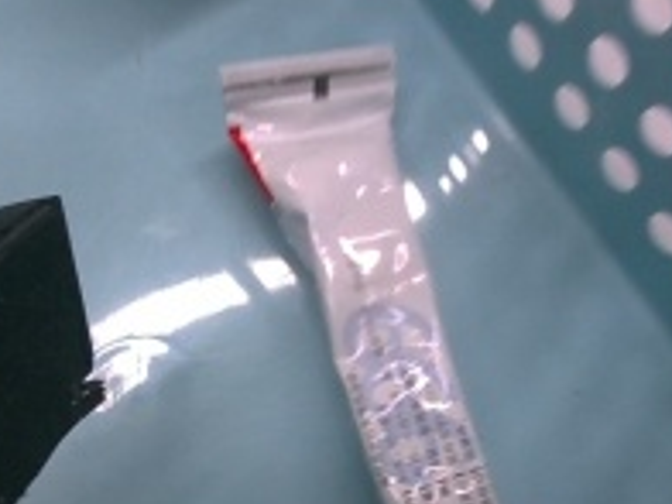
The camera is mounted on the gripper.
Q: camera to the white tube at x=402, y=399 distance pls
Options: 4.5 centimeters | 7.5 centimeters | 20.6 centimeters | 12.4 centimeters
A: 12.4 centimeters
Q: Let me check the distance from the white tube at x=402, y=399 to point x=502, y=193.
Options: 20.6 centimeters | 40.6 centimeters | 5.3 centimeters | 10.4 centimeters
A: 5.3 centimeters
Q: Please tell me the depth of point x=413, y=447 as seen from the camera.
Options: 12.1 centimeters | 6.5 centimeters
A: 12.1 centimeters
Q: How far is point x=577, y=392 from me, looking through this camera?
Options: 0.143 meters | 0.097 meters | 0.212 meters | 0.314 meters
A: 0.143 meters
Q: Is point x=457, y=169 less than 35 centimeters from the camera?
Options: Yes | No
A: Yes
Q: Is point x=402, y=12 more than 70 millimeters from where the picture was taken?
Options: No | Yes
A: Yes
